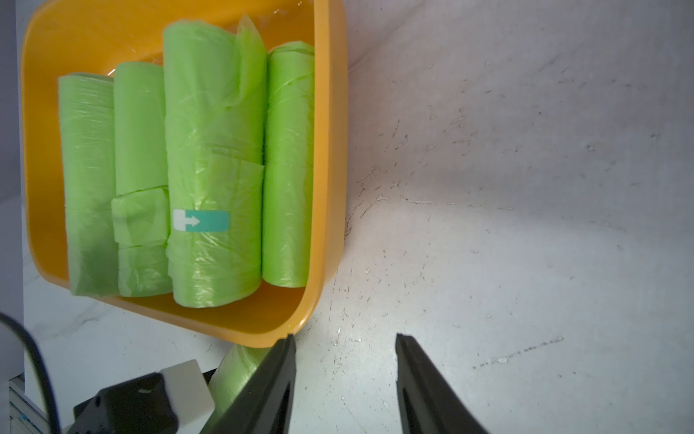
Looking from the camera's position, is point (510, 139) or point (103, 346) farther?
point (103, 346)

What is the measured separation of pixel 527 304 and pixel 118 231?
250mm

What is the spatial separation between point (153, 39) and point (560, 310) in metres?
0.406

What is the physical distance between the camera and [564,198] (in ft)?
0.466

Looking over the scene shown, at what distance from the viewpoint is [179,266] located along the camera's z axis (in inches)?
4.96

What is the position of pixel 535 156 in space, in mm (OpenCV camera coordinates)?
(116, -31, 147)

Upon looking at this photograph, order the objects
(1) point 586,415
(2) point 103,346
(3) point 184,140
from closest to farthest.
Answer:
(3) point 184,140 < (1) point 586,415 < (2) point 103,346

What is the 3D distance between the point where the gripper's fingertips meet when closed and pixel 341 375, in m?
0.128

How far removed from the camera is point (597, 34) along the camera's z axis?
0.135 meters

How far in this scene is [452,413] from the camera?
0.060 m

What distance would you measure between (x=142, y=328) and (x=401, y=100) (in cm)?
38.2

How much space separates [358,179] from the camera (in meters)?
0.189

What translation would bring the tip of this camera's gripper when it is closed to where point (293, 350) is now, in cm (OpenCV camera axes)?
(-2.1, 0.3, 0.5)

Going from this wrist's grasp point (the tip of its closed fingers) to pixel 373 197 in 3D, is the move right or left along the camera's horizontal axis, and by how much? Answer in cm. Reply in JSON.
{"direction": "right", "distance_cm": 2.2}

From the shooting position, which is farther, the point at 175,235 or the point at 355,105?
the point at 355,105

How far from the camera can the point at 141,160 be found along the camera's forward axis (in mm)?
138

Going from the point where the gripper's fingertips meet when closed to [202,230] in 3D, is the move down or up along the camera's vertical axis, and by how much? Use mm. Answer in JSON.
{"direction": "up", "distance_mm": 42}

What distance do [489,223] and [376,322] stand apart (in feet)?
0.341

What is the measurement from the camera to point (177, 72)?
0.118m

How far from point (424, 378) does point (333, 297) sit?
5.32 inches

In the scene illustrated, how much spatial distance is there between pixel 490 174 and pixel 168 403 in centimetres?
23.6

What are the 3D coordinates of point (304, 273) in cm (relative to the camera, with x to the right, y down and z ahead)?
(-2.2, 3.3, 14.0)

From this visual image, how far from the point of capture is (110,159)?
0.153 meters

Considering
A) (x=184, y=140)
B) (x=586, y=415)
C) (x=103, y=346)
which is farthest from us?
(x=103, y=346)

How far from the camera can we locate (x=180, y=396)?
5.96 inches

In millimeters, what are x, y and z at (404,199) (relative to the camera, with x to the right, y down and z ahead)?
(44, -9, 176)

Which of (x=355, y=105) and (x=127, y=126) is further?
(x=355, y=105)
